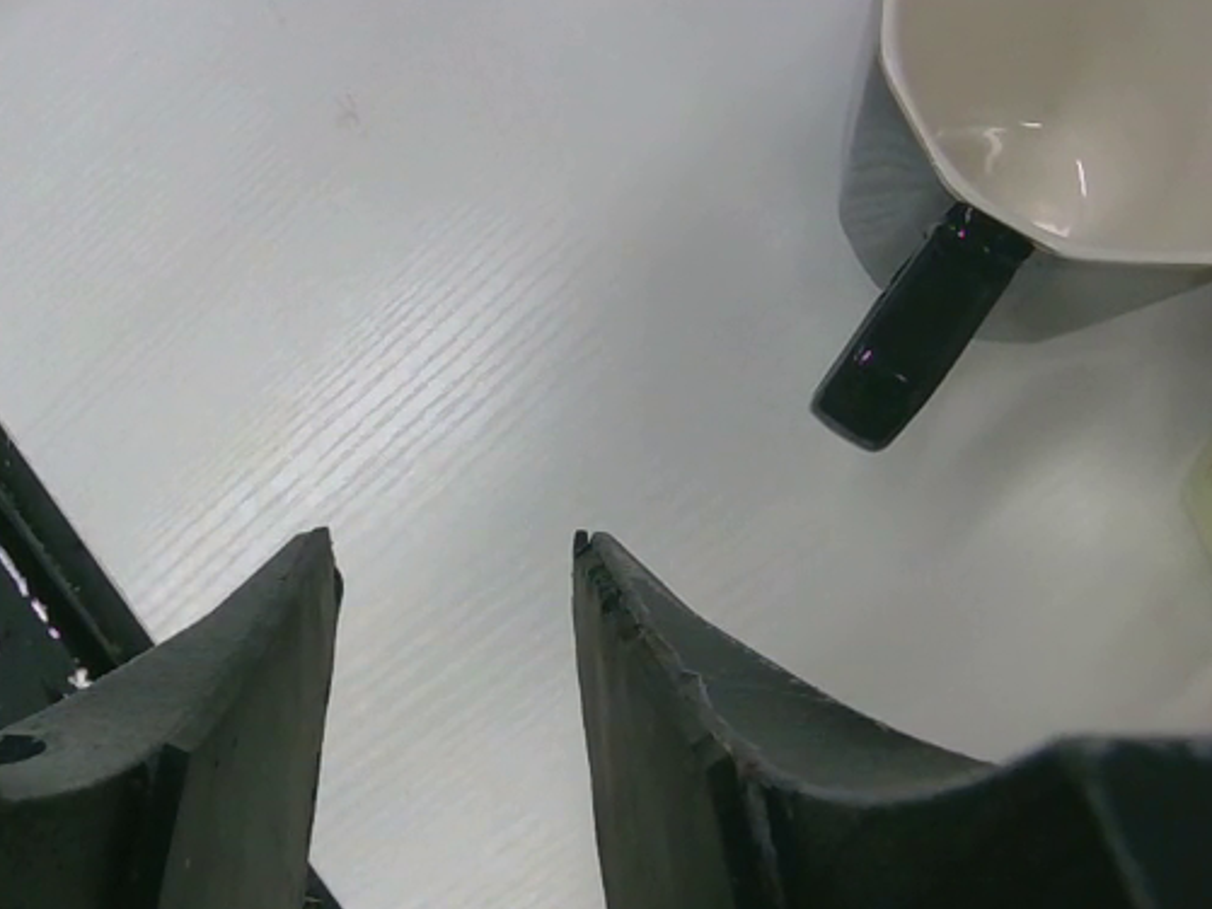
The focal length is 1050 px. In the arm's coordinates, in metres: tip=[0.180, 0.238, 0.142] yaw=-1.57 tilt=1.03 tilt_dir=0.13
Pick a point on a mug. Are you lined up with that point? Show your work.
Mug: pixel (1181, 32)
Where the gripper would land if it went straight down: (560, 564)
Offset right in the picture ≈ 0.132 m
Offset up in the picture ≈ 0.103 m
Picture right, in the arm's axes = (cos(yaw), sin(yaw)) = (cos(-1.57), sin(-1.57)) = (0.001, -1.000)
Picture up, in the arm's axes = (-sin(yaw), cos(yaw)) = (1.000, 0.001)
Move = offset right * picture right + offset up * picture up = 0.132 * (0.001, -1.000) + 0.103 * (1.000, 0.001) = (0.103, -0.132) m
New position = tip + move = (0.180, 0.238) + (0.103, -0.132) = (0.283, 0.106) m
Length of the move = sqrt(0.103^2 + (-0.132)^2) = 0.167 m
Lined up (within 0.02 m)? 0.167 >= 0.02, so no
